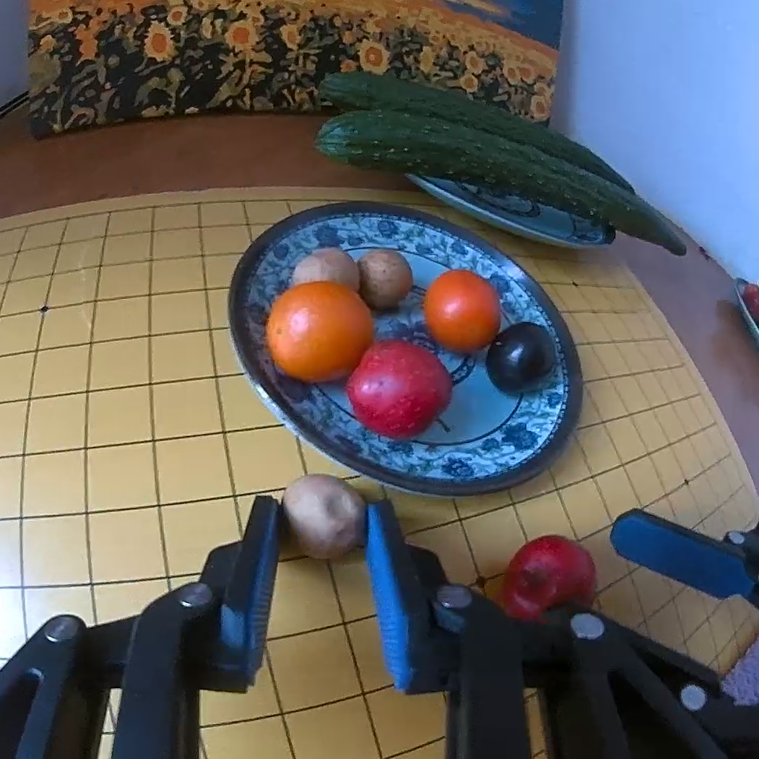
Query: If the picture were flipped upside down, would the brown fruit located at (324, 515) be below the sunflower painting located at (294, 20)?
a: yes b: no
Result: b
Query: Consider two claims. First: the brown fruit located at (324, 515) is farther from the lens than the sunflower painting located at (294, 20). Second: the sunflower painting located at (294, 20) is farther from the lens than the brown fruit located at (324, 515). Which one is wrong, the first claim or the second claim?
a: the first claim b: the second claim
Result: a
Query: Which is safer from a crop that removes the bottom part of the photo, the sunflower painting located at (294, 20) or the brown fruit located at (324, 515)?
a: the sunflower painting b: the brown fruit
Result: a
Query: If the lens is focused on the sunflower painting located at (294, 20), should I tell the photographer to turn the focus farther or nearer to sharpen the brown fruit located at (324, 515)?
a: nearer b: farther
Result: a
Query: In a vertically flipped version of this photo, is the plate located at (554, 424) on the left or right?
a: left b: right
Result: b
